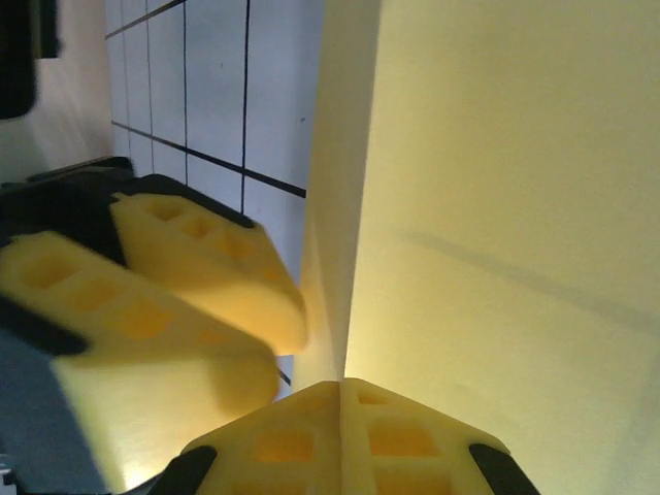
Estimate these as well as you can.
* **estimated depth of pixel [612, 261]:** 8.7 cm
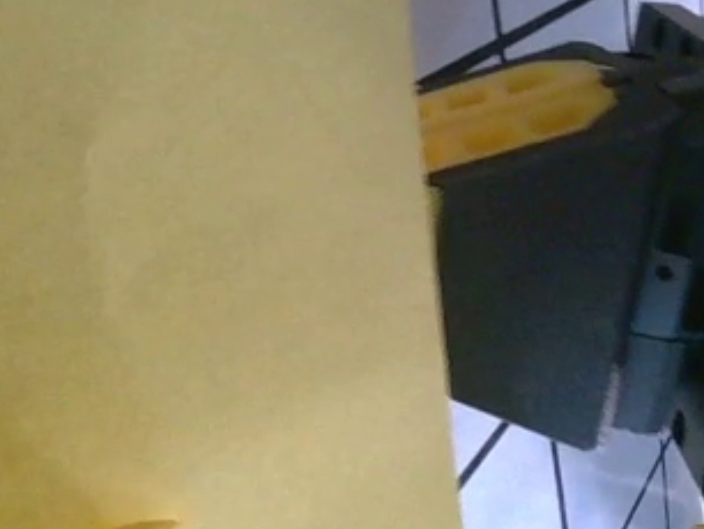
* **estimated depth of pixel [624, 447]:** 34.3 cm
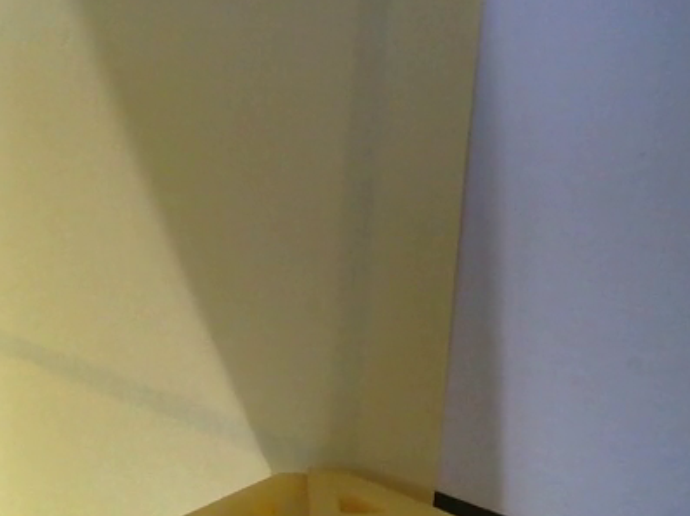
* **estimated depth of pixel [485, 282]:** 7.8 cm
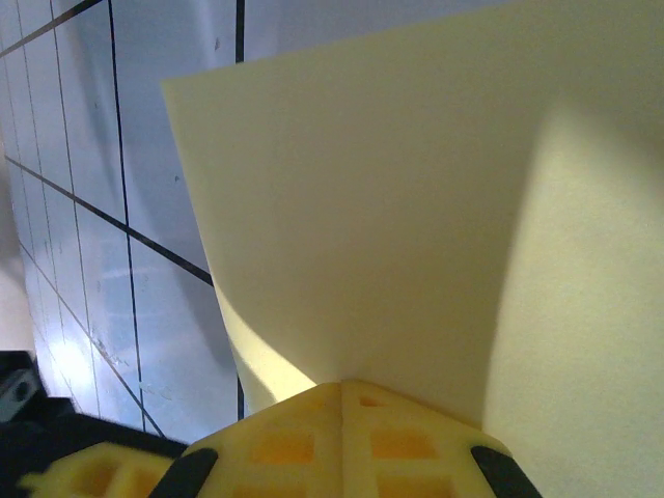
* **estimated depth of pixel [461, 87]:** 6.4 cm
